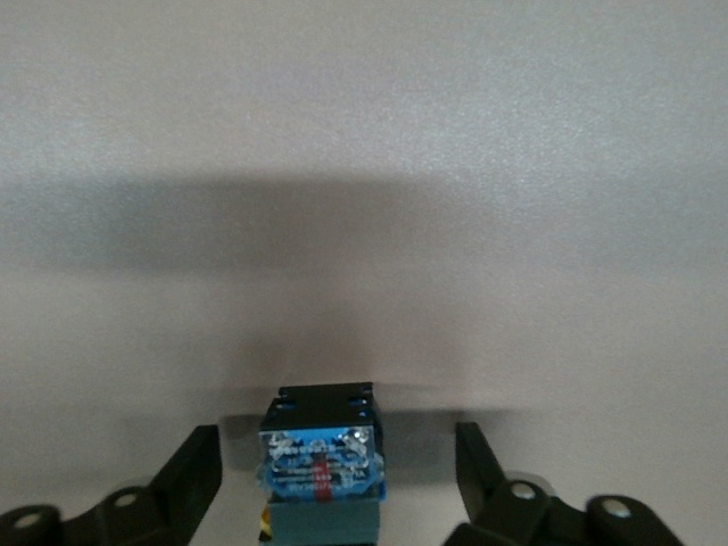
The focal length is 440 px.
Q1. So how far is point (582, 420) from the point located at (323, 456), in centimetres? Roughly is fine.
A1. 9 centimetres

Q2. Quick one: depth of point (575, 424), in centimetres? Roughly is fine.
A2. 15 centimetres

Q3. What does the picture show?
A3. A small block-shaped part with a clear blue middle and a black end sits on a plain pale surface between two black gripper fingers.

Q4. Check: point (324, 421) nearer than 5.9 centimetres to camera? Yes or no?
A4. No

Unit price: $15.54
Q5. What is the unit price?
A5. The unit price is $15.54.

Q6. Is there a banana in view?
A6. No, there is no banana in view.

Q7. Judge whether the point located at (323, 456) lies more than 5 centimetres away from the camera. Yes or no?
A7. Yes

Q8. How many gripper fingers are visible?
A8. Two gripper fingers are visible.

